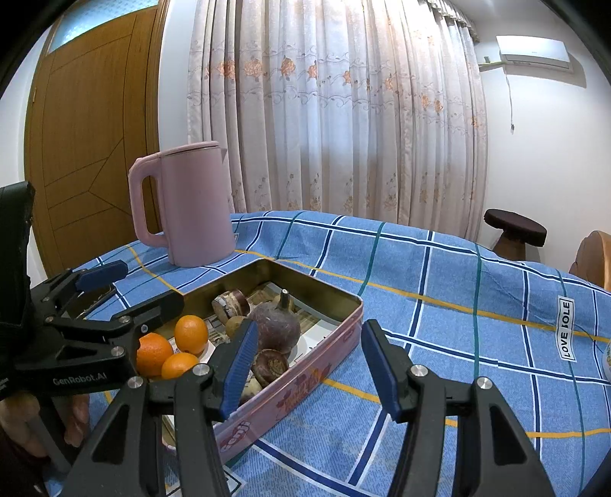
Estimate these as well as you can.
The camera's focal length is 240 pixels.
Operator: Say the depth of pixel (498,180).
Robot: about 161.8 cm
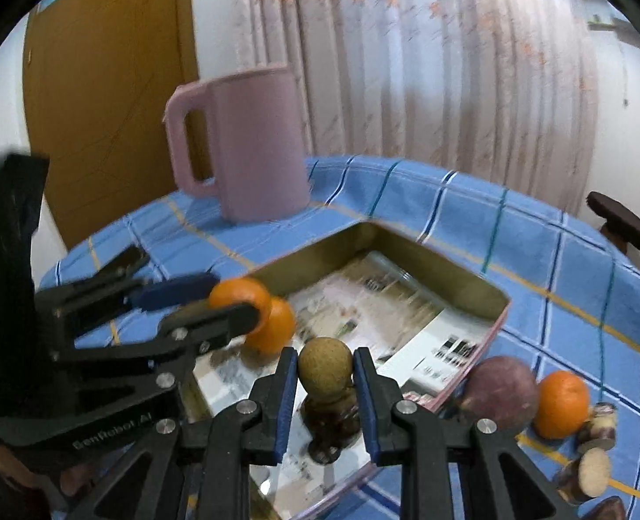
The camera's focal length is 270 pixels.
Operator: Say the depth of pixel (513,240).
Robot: about 23.6 cm
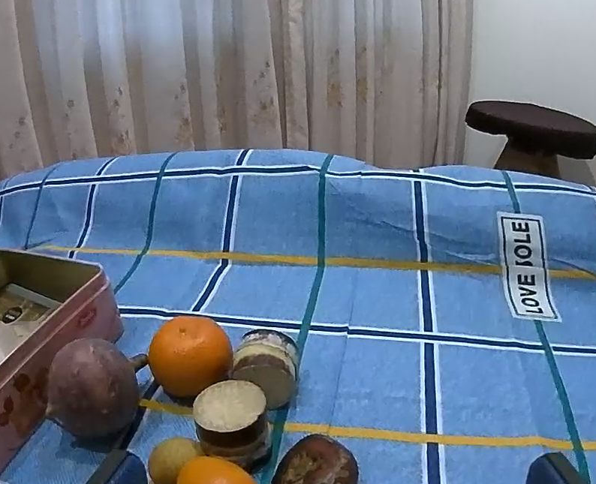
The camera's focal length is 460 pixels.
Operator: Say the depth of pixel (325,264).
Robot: about 35.0 cm
